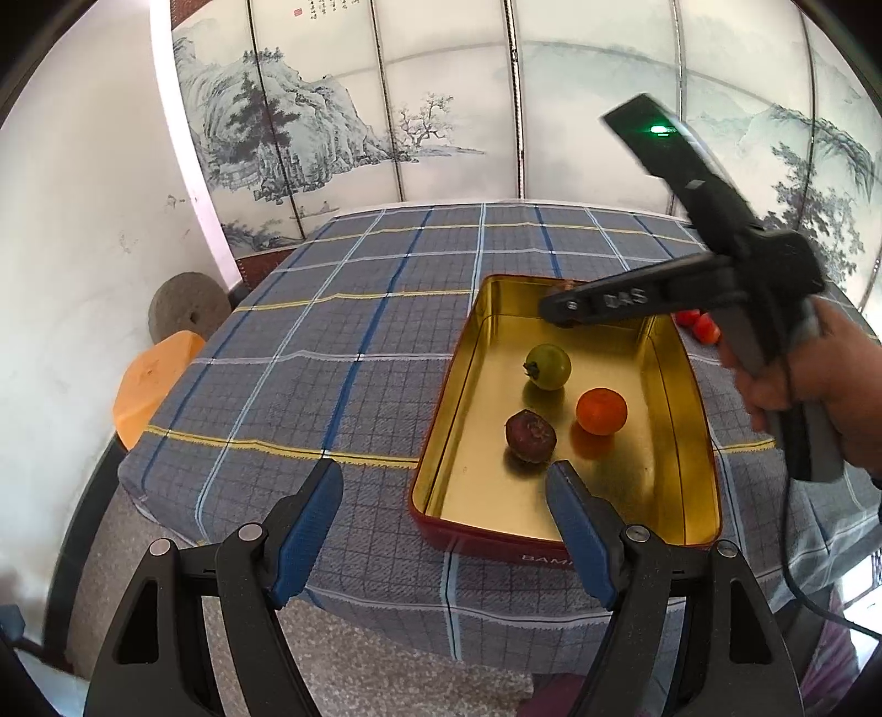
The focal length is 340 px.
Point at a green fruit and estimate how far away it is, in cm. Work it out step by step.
Pixel: (546, 364)
Endpoints: (538, 386), (558, 346)
Size in the image = √((558 − 538)² + (386 − 346)²) = 45 px
Physical size ≈ 3.5 cm
Distance from the camera = focal length × physical size ÷ size in the image = 340 × 3.5 ÷ 45 = 26.4 cm
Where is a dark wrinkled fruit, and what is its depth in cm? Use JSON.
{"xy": [531, 437], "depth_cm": 20.9}
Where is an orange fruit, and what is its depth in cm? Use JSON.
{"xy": [601, 412], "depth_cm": 21.1}
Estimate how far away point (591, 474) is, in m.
0.209
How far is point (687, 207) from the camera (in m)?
0.100
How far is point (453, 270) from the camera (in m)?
0.421
